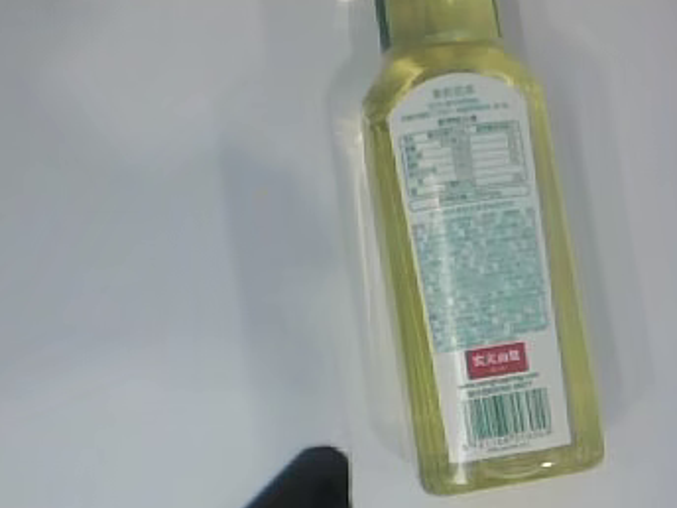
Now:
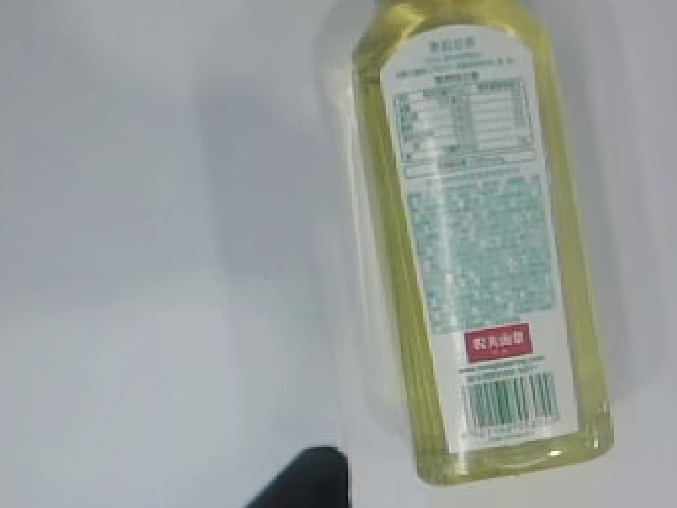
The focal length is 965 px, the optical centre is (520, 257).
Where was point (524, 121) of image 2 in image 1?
[518, 159]
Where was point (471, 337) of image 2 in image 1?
[470, 355]
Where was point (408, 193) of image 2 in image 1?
[413, 225]
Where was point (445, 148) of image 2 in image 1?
[447, 183]
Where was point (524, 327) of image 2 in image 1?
[520, 346]
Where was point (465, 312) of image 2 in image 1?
[465, 332]
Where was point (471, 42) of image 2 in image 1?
[470, 89]
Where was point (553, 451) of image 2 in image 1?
[547, 463]
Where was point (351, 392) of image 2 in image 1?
[358, 418]
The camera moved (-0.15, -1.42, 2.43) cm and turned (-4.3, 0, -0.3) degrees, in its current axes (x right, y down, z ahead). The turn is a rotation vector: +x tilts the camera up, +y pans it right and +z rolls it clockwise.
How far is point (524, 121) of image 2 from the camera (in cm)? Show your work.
Same point in image 1: (518, 159)
Lens distortion: small
With the camera's turn undone = (518, 159) rotated by (4.3, 0, 0.3) degrees = (519, 85)
Disparity in y = 85 - 121 = -36 px
Pixels from centre = 85 - 257 = -172 px
Depth = (focal length · move down - pixels from centre · move ahead) / disparity = (965 · (-1.42) - (-172) · 2.43) / (-36) = (-1370.3 - (-417.96)) / (-36) = -952.34 / (-36) = 26.5 cm
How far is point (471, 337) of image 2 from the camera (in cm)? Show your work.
Same point in image 1: (470, 355)
Lens distortion: small
With the camera's turn undone = (470, 355) rotated by (4.3, 0, 0.3) degrees = (470, 282)
Disparity in y = 282 - 337 = -55 px
Pixels from centre = 282 - 257 = 25 px
Depth = (focal length · move down - pixels from centre · move ahead) / disparity = (965 · (-1.42) - 25 · 2.43) / (-55) = (-1370.3 - 60.75) / (-55) = -1431.05 / (-55) = 26.0 cm
